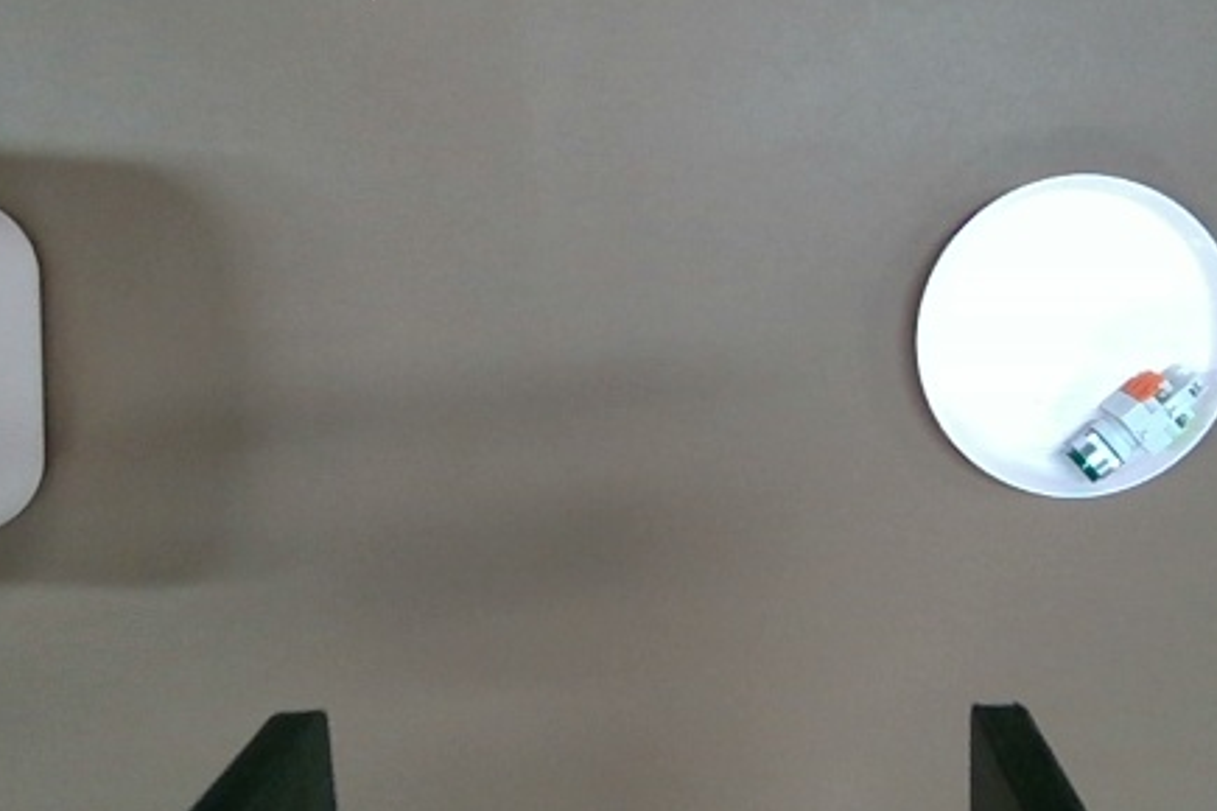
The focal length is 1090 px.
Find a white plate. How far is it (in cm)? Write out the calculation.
Pixel: (1086, 281)
Endpoints: (1078, 177), (1078, 496)
Size in pixels = 496 - 177 = 319 px
Physical size ~ 18.3 cm
Depth = focal length * physical size / size in pixels = 1090 * 18.3 / 319 = 62.5 cm
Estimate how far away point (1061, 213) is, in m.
0.62
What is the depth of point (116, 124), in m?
0.62
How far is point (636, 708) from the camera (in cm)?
65.9
